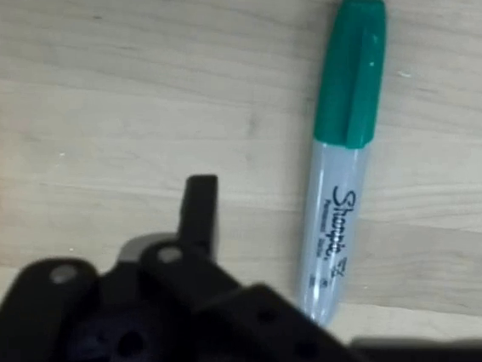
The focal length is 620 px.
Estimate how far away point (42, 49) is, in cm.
22.3
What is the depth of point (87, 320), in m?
0.105
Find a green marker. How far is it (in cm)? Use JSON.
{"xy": [343, 147], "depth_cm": 22.8}
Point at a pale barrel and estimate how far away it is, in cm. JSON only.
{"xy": [336, 223], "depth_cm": 24.3}
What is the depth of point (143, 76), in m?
0.228
